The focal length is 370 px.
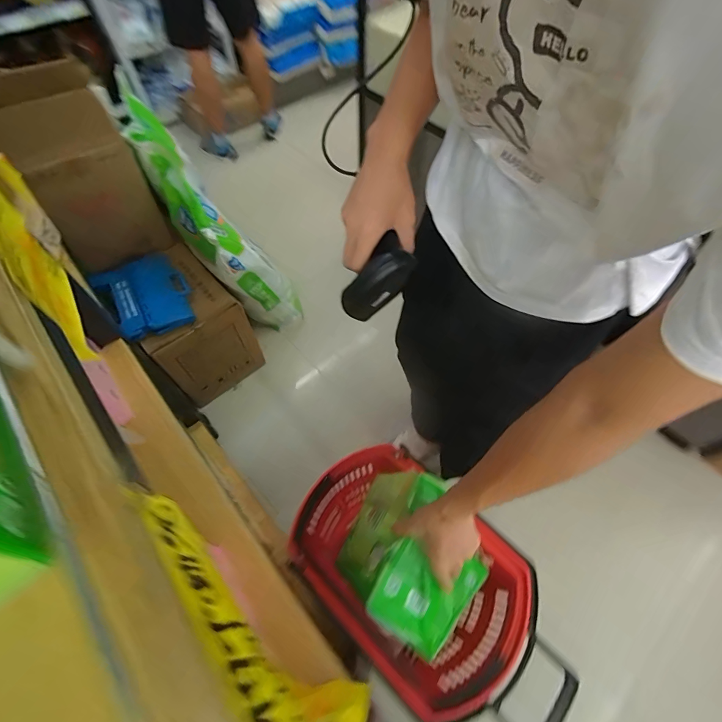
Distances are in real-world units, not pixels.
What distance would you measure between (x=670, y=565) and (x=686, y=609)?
0.158 m

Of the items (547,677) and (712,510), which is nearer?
(547,677)

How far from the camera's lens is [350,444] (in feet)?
4.788

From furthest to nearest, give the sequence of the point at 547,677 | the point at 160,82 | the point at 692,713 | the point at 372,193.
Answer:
the point at 160,82
the point at 692,713
the point at 547,677
the point at 372,193

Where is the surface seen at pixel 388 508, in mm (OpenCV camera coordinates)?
(46, 242, 607)

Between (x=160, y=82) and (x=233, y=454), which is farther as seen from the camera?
(x=160, y=82)

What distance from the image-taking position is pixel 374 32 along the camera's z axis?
1.068 meters

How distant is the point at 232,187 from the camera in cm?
181.6

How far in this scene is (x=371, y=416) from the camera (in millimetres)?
1477

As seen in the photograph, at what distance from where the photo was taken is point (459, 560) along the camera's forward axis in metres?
0.502

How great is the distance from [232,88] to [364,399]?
1.651 metres

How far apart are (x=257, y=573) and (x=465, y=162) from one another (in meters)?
0.656

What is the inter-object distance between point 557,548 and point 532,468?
175.0 cm

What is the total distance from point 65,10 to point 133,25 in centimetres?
29.1

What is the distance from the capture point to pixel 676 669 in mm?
1255

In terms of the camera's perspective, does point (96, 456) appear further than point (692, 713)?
No

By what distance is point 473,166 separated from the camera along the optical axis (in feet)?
1.461

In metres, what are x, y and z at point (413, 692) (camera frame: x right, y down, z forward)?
(0.090, 0.564, 0.631)

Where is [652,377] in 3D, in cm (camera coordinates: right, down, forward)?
(21.8, 1.2, 27.7)

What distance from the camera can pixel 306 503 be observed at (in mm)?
776

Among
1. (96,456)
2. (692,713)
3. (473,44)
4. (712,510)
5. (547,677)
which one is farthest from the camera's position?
(712,510)

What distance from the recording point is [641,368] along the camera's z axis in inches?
11.29

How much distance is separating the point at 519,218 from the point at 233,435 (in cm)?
114.5
